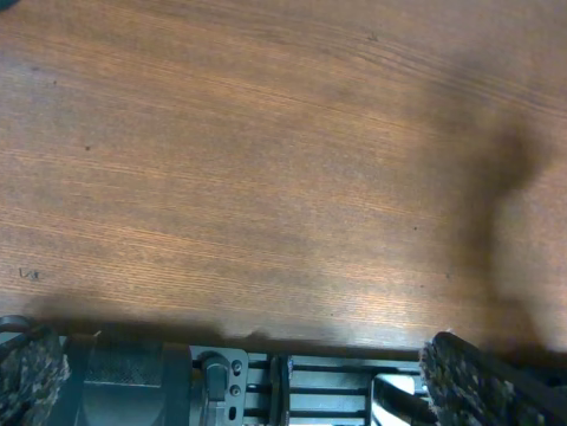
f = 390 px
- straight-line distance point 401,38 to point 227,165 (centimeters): 28
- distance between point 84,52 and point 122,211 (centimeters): 16
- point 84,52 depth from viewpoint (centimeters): 35
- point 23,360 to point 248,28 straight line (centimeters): 41
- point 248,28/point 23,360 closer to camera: point 23,360
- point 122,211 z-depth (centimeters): 34
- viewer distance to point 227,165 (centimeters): 38
